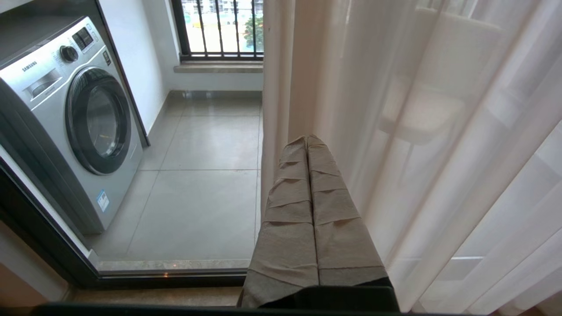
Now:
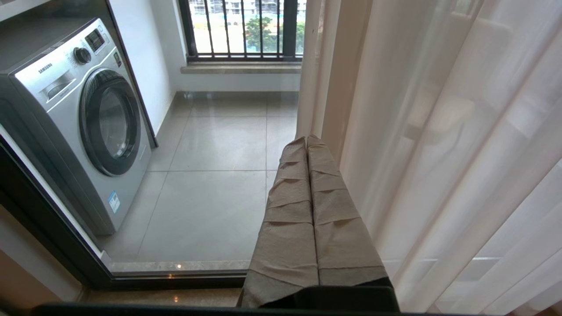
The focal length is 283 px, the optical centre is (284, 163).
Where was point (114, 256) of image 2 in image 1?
[103, 254]
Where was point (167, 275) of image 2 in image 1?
[158, 274]
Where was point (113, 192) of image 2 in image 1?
[102, 191]
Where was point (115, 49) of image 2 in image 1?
[104, 47]
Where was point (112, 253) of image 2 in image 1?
[100, 251]
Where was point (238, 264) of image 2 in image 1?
[226, 263]
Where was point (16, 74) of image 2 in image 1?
[0, 73]
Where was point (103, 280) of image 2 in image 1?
[90, 279]
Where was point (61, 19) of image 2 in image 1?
[49, 18]
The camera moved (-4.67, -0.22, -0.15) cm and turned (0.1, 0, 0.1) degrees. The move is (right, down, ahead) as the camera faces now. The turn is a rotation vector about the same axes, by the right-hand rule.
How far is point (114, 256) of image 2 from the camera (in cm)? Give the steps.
Same point in image 1: (103, 254)
Lens distortion: small
Without the rotation = (103, 254) rotated by (-0.1, 0, -0.1) degrees = (103, 255)
Shift in x = 103 - 114 = -11 px
Pixels from centre = 103 - 284 = -181 px
Depth = (focal length * move right - pixels from centre * move ahead) / shift = (283 * (-4.67) - (-181) * (-0.15)) / (-11) = (-1321.61 - 27.15) / (-11) = -1348.76 / (-11) = 122.6 cm
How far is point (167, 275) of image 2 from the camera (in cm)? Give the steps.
Same point in image 1: (158, 274)
Lens distortion: small
Without the rotation = (158, 274) rotated by (-0.1, 0, -0.1) degrees = (158, 275)
Shift in x = 158 - 167 = -9 px, too small to triangulate
Depth ~ 114.5 cm
